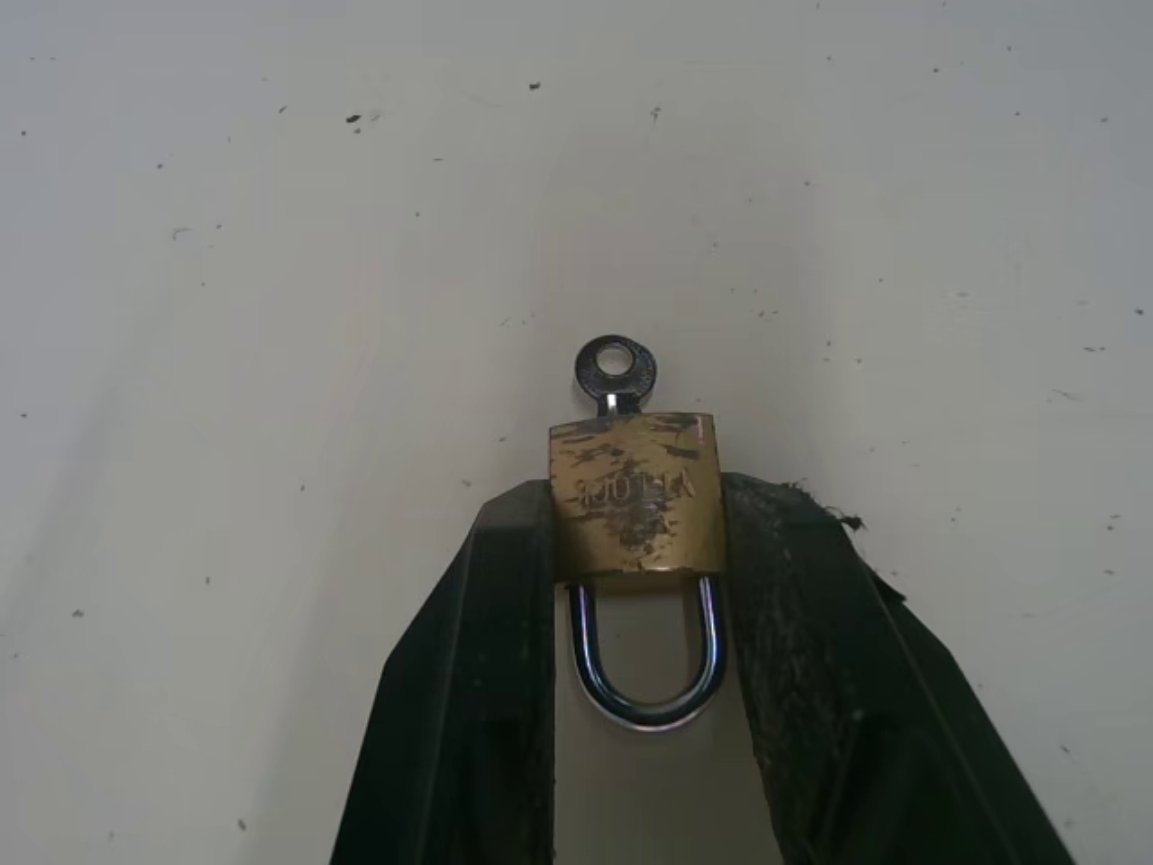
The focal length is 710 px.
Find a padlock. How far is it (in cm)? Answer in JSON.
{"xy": [638, 505], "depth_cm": 9.1}
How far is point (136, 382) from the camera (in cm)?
12.6
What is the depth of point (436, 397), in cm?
11.6
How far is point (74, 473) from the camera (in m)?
0.121
